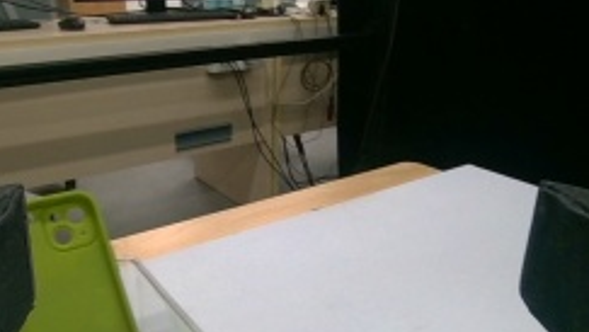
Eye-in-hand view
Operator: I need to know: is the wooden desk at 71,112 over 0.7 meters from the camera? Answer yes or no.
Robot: yes
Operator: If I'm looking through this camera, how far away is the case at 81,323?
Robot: ~0.32 meters
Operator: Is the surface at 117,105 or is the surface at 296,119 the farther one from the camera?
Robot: the surface at 296,119
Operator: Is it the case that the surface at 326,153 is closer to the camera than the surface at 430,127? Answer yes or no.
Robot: no
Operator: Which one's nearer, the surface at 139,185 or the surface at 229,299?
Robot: the surface at 229,299
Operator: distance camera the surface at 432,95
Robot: ~1.70 meters
